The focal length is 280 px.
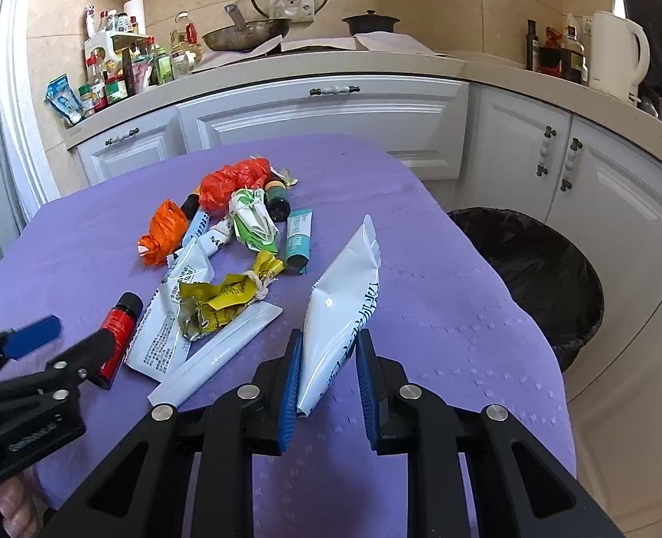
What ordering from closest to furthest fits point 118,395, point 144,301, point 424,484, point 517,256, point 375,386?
point 424,484 < point 375,386 < point 118,395 < point 144,301 < point 517,256

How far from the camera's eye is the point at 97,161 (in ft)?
1.934

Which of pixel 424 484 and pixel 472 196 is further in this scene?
pixel 472 196

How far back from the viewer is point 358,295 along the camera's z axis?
0.128 m

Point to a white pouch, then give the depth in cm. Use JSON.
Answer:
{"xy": [346, 303], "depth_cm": 12.4}

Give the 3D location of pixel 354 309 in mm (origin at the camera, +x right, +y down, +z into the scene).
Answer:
(10, 18, 123)

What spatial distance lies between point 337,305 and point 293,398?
48 mm

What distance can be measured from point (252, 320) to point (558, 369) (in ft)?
0.609

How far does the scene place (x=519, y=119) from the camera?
0.499m

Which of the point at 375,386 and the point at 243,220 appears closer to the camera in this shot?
the point at 375,386

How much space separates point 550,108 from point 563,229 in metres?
0.262

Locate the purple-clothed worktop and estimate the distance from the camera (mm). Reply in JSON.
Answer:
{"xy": [423, 293], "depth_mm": 174}

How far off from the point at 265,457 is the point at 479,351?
4.79 inches

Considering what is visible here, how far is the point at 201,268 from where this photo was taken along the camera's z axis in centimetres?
17.4

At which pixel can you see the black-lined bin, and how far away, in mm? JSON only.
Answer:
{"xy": [533, 270], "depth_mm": 376}

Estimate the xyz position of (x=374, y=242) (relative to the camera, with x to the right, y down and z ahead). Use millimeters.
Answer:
(21, -13, 141)

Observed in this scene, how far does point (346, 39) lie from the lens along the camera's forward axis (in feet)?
2.008

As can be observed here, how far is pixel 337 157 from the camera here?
372 millimetres

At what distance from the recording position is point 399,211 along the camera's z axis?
25.1 centimetres

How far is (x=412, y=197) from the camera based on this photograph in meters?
0.270
